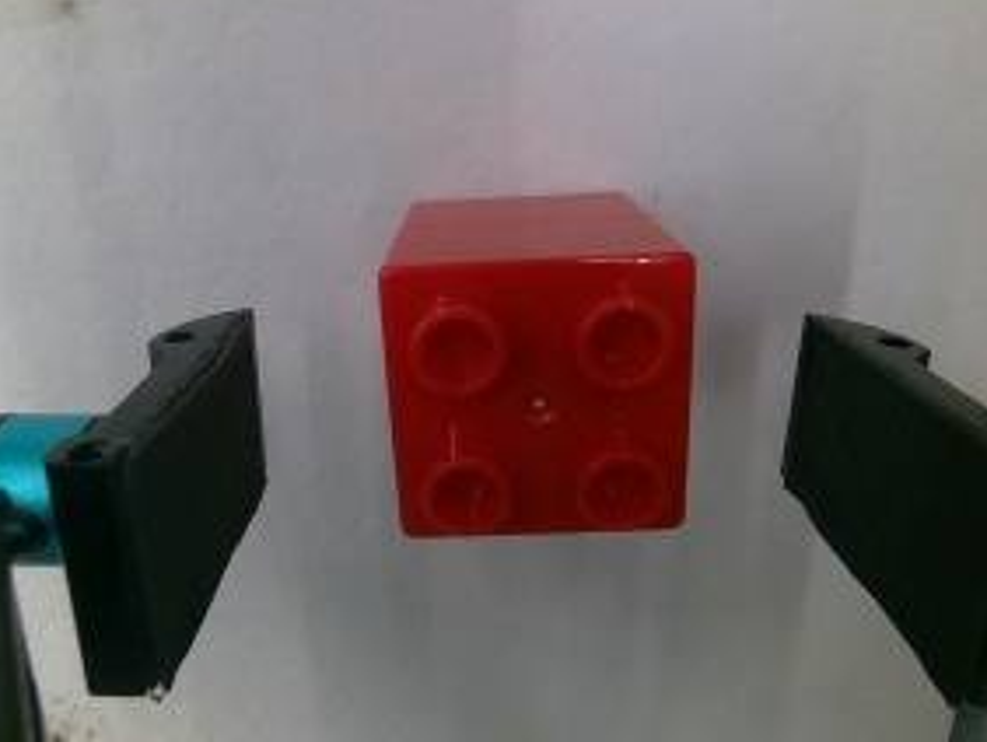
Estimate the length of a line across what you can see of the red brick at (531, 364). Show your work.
Physical span ≈ 2.9 cm
Opposite edges: (385, 369), (689, 360)
Span in the image = √((689 − 385)² + (369 − 360)²) = 304 px
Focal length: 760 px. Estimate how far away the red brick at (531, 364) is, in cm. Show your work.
Distance from the camera = focal length × physical span ÷ span in the image = 760 × 2.9 ÷ 304 = 7.2 cm
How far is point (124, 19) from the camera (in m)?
0.108
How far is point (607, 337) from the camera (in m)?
0.072
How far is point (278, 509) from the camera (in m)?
0.131
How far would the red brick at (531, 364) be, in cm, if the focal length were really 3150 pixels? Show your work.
Distance from the camera = focal length × physical span ÷ span in the image = 3150 × 2.9 ÷ 304 = 30.0 cm
